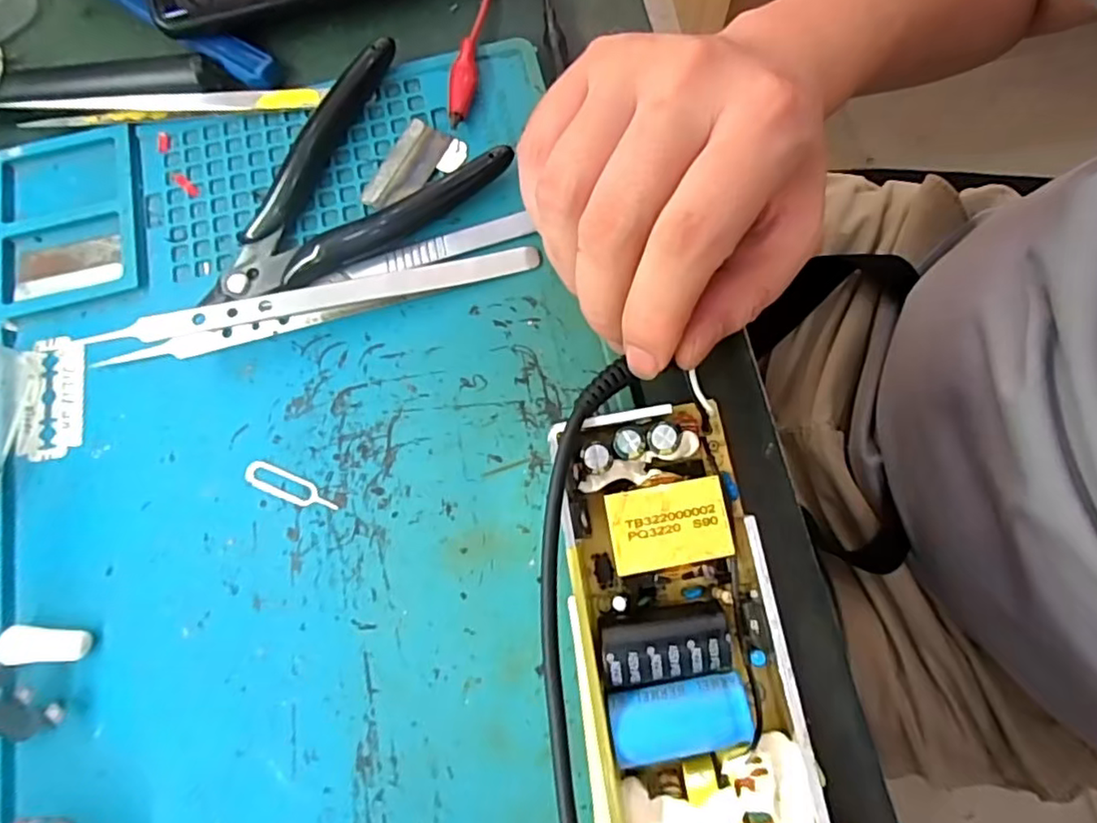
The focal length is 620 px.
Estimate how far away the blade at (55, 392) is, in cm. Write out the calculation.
Endpoints: (58, 338), (48, 461)
Real size ≈ 4.2 cm
Apparent size = sqrt((58 - 48)^2 + (461 - 338)^2) = 123 px
Distance from the camera = focal length * real size / apparent size = 620 * 4.2 / 123 = 21.2 cm
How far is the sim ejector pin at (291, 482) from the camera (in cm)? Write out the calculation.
Endpoints: (245, 468), (337, 510)
Real size ≈ 3.3 cm
Apparent size = sqrt((337 - 245)^2 + (510 - 468)^2) = 101 px
Distance from the camera = focal length * real size / apparent size = 620 * 3.3 / 101 = 20.3 cm
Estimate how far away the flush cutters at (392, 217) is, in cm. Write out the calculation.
Endpoints: (206, 302), (512, 149)
Real size ≈ 12.6 cm
Apparent size = sqrt((512 - 206)^2 + (302 - 149)^2) = 342 px
Distance from the camera = focal length * real size / apparent size = 620 * 12.6 / 342 = 22.8 cm
